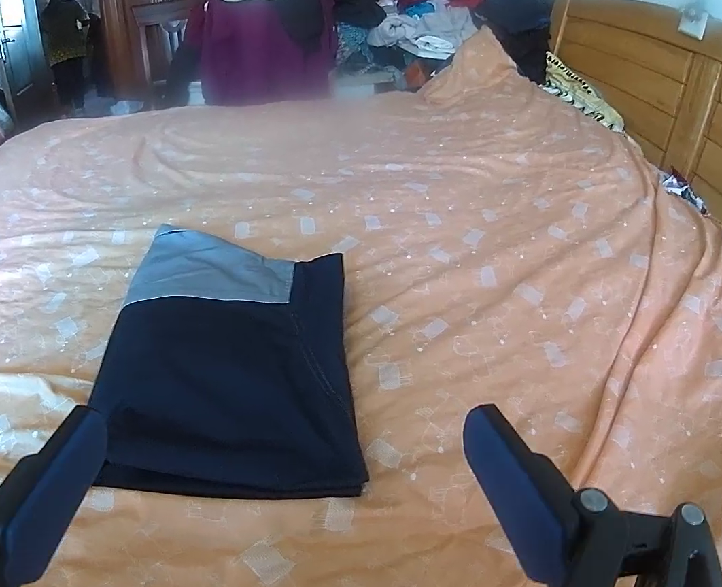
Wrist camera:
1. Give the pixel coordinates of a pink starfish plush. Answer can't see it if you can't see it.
can't see it
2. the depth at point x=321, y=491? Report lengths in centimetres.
32.5 cm
